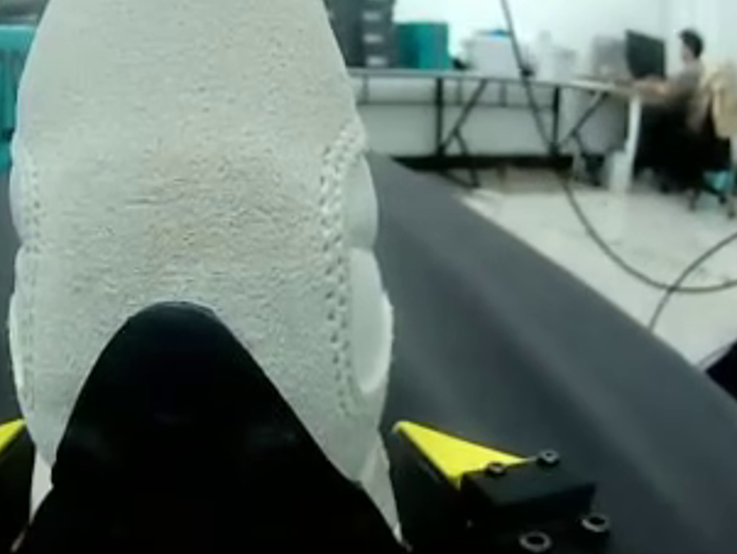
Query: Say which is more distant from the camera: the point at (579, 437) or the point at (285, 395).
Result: The point at (579, 437) is the farther one.
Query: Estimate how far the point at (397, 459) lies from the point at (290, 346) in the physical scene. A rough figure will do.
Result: It's about 45 millimeters.
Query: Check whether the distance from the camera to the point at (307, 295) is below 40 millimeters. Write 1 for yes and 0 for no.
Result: 0
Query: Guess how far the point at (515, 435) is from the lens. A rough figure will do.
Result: About 152 millimeters from the camera.
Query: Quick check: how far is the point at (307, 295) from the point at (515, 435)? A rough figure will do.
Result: Around 106 millimeters, point to point.
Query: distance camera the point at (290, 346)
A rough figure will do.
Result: About 75 millimeters from the camera.
